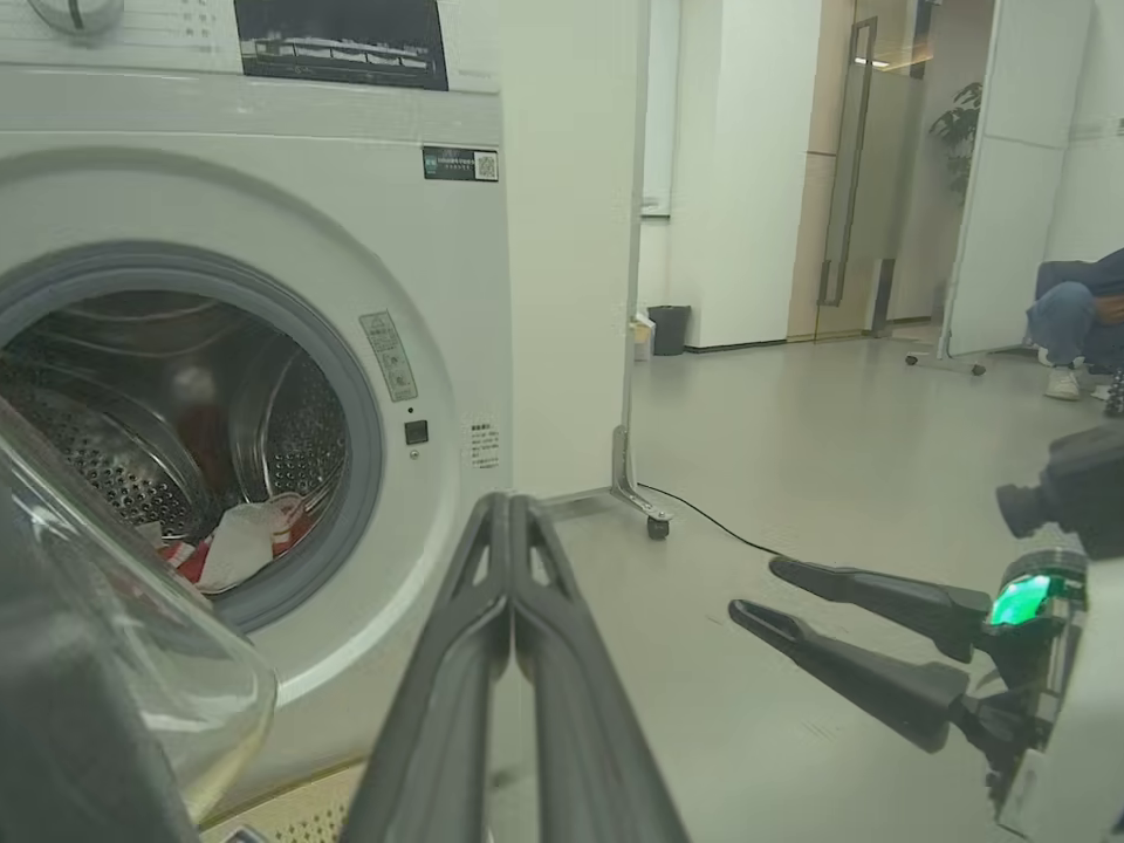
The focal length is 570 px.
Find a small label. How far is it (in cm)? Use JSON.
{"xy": [454, 165], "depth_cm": 44.5}
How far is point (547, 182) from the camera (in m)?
1.082
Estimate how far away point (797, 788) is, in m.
0.680
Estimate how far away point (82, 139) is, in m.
0.349
